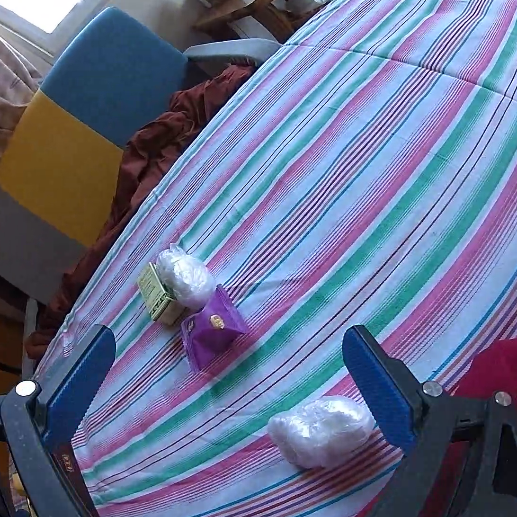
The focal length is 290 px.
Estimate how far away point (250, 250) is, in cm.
28.3
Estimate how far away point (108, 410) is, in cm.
32.7
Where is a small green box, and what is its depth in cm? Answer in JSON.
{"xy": [158, 295], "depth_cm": 30.1}
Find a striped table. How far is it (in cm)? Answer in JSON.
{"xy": [376, 157], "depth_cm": 22.6}
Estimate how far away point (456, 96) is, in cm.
18.2
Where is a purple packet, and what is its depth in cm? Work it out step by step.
Position in the image: (213, 330)
Endpoints: (194, 313), (226, 351)
Apparent size = sqrt((226 - 194)**2 + (351 - 313)**2) = 50 px
Real size ~ 4.4 cm
Distance = focal length * real size / apparent size = 290 * 4.4 / 50 = 25.5 cm
